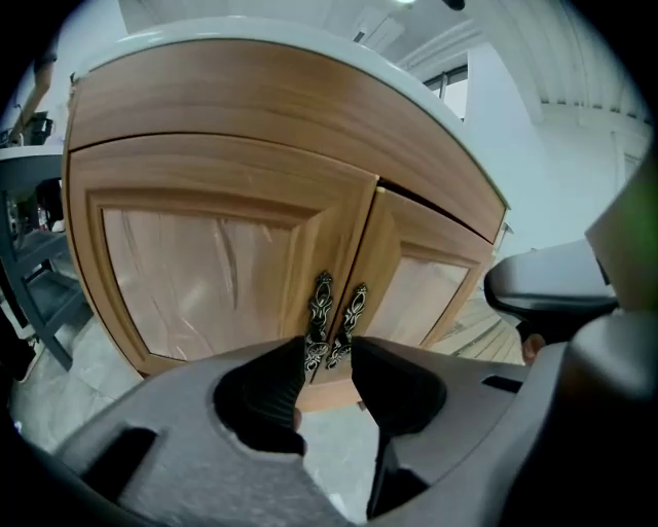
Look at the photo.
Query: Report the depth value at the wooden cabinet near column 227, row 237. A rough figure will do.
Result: 9 centimetres.
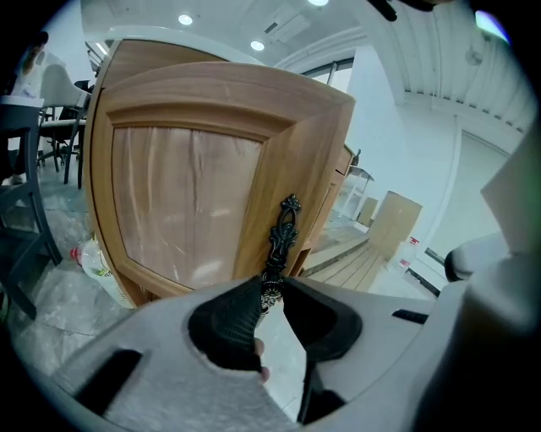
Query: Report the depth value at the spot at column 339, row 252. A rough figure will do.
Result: 90 centimetres.
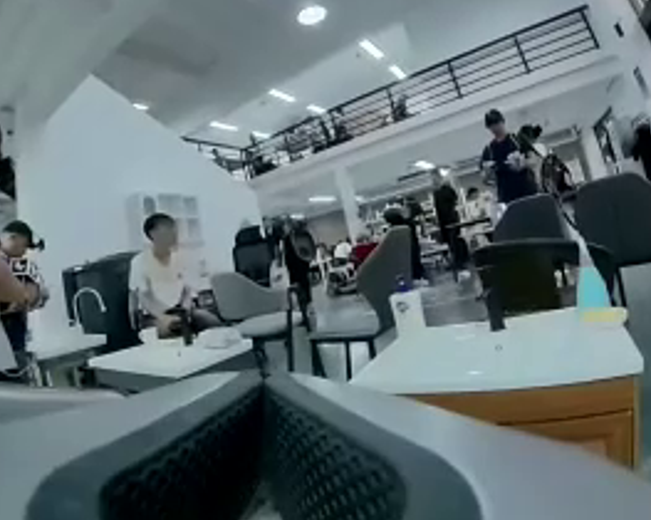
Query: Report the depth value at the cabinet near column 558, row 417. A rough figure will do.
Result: 66 centimetres.
